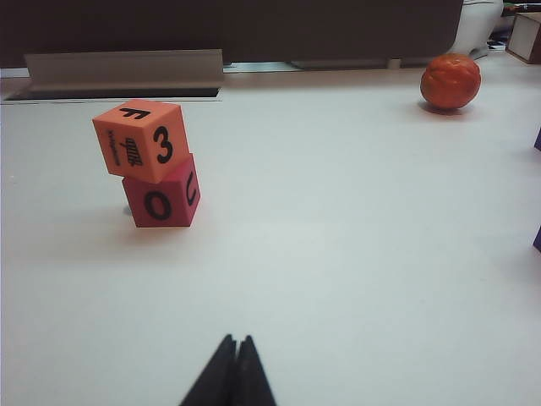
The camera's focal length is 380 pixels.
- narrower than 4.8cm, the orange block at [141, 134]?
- No.
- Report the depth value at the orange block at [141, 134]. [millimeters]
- 298mm.
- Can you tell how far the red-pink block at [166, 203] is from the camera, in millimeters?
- 338mm.
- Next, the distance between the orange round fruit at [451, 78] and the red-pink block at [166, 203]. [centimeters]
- 40.8cm.
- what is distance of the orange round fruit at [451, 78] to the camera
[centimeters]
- 51.2cm.
